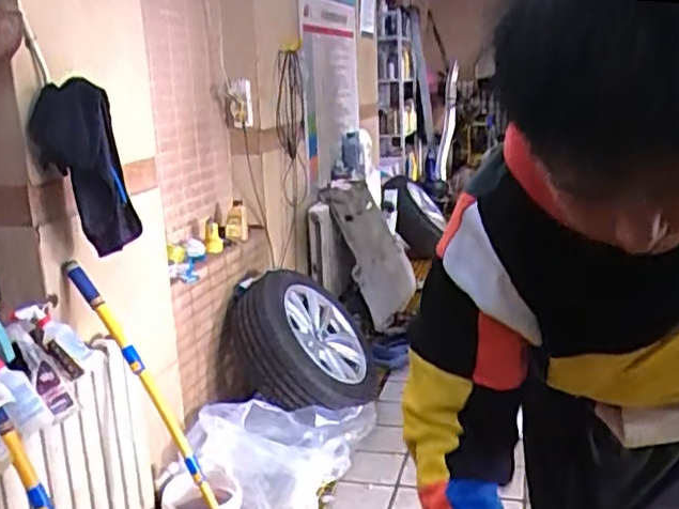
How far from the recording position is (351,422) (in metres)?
2.77

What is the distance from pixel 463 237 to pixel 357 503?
1947 millimetres

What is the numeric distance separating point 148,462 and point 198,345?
0.69m

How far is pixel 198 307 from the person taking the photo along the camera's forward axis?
293.3 cm

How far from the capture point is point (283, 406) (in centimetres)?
283.0

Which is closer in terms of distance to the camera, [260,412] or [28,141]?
[28,141]

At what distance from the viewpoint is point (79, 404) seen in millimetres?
1823

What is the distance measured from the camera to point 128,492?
207.5 centimetres

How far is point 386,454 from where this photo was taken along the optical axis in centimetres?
272.6

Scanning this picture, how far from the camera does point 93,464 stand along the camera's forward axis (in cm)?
186.4

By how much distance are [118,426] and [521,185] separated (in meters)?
1.60

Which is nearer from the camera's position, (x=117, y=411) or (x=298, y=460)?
(x=117, y=411)

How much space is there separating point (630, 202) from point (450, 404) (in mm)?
374

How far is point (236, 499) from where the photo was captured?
229.3 cm

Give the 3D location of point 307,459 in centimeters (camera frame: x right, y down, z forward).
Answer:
(-11.3, 71.5, 247.0)

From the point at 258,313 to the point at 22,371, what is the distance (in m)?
1.41

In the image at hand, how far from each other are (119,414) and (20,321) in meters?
0.43

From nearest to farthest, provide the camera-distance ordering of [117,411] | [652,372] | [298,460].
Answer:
[652,372], [117,411], [298,460]

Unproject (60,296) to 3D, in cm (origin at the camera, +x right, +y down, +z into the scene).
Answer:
(-77.6, 11.8, 193.4)

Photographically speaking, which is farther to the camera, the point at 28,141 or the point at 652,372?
the point at 28,141

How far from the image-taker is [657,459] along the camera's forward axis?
101.9 centimetres

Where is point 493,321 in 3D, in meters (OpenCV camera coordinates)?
(0.173, 0.075, 0.807)

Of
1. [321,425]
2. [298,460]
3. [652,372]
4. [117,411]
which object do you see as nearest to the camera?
[652,372]
